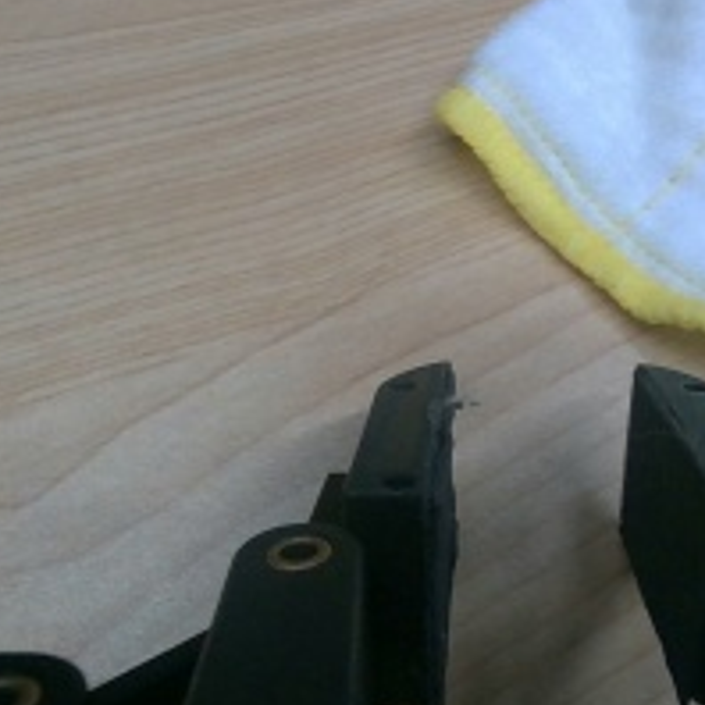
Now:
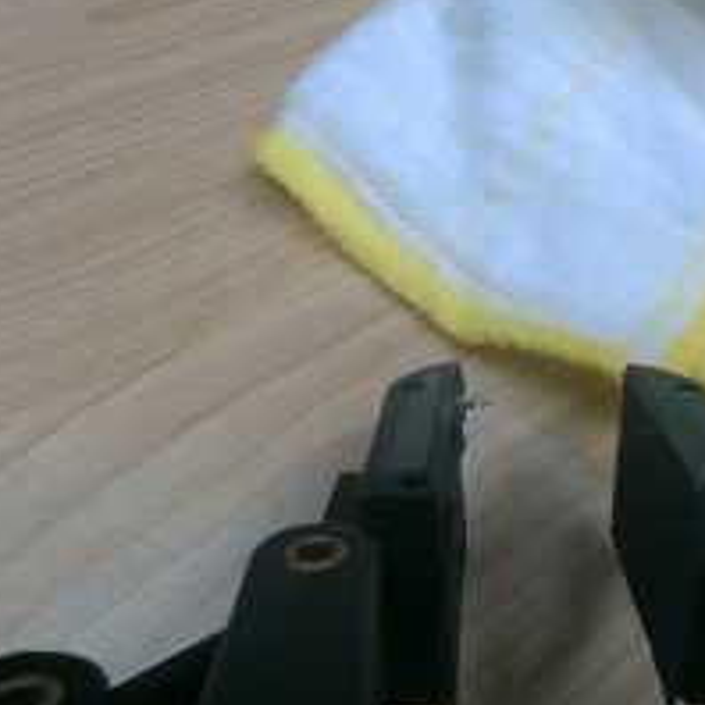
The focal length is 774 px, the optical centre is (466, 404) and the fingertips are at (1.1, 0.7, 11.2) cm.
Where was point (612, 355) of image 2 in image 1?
out of view
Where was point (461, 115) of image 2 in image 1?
[648, 94]
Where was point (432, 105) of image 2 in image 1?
[619, 81]
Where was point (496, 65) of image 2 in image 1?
[691, 46]
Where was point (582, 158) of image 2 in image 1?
out of view
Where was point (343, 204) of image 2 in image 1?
[526, 171]
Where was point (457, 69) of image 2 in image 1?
[645, 48]
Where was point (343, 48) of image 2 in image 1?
[534, 15]
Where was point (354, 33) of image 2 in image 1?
[544, 1]
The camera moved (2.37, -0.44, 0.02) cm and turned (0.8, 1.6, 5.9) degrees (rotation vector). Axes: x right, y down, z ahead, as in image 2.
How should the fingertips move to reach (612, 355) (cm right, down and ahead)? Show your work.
In image 1: out of view, so can't triangulate
Estimated depth ≈ 12.1 cm
Right of the camera = (x − centre x) × depth ÷ focal length = (612 − 466) × 12.1 ÷ 774 = 2.3 cm
Down from the camera = (y − centre y) × depth ÷ focal length = (355 − 404) × 12.1 ÷ 774 = -0.8 cm
Offset = (right, down, depth) − fingertips = (2.3, -0.8, 12.1) − (1.1, 0.7, 11.2) = (1.2, -1.5, 0.9) cm
Between the fingers? maybe
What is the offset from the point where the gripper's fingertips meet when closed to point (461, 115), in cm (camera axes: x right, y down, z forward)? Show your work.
In image 1: (648, 94)
Lens distortion: small
Corrected for the turn = (648, 94) rotated by (-0.8, -1.6, -5.9) degrees = (593, 92)
Parallax in x = 593 − 461 = 132 px
Pixels from centre = 593 − 466 = 127 px
Depth = (focal length × move right − pixels from centre × move ahead) ÷ parallax = (774 × 2.37 − 127 × 0.02) ÷ 132 = (1834.38 − 2.54) ÷ 132 = 1831.84 ÷ 132 = 13.9 cm
Right of the camera = (x − centre x) × depth ÷ focal length = (461 − 466) × 13.9 ÷ 774 = -0.1 cm
Down from the camera = (y − centre y) × depth ÷ focal length = (115 − 404) × 13.9 ÷ 774 = -5.2 cm
Offset = (right, down, depth) − fingertips = (-0.1, -5.2, 13.9) − (1.1, 0.7, 11.2) = (-1.2, -5.9, 2.7) cm
Between the fingers? no
